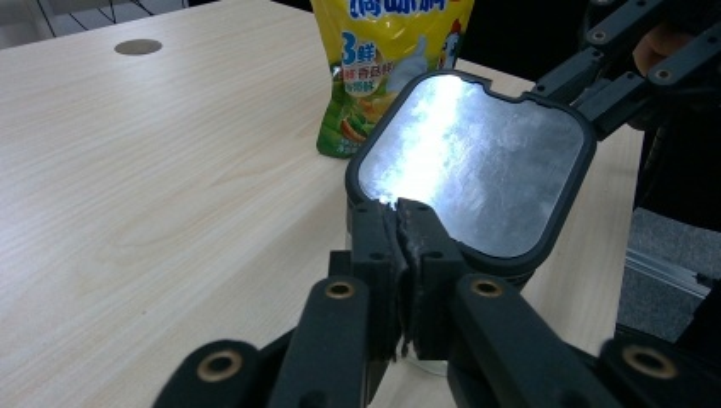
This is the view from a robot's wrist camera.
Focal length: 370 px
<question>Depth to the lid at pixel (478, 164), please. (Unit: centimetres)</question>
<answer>13.7 cm</answer>
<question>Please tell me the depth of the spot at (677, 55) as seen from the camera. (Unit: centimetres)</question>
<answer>15.7 cm</answer>
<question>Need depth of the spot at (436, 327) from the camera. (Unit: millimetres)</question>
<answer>78 mm</answer>
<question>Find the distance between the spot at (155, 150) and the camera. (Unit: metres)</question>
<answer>0.287 m</answer>
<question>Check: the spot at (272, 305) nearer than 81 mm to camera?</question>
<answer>no</answer>
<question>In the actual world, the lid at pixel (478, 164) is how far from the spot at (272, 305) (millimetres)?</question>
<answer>130 mm</answer>
